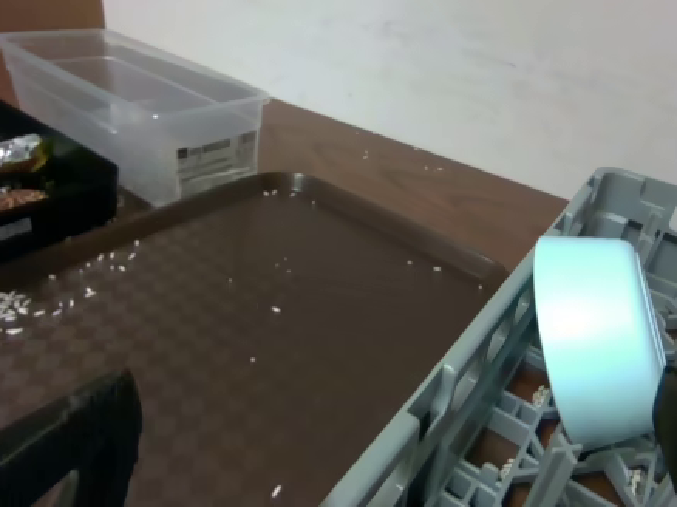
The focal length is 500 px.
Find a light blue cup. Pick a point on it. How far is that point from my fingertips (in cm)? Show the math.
Where the fingertips would meet: at (399, 410), depth: about 9.5 cm
Light blue cup: at (598, 330), depth: about 22.8 cm
Ahead = object depth - fingertip depth = 22.8 - 9.5 = 13.3 cm
Right of the fingertips: about 9.1 cm
Down from the fingertips: about 1.2 cm
Straight-line distance = sqrt(ahead^2 + right^2 + down^2) = sqrt(13.3^2 + 9.1^2 + 1.2^2) = 16.2 cm
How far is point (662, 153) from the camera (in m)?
0.547
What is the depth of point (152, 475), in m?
0.250
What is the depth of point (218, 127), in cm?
46.0
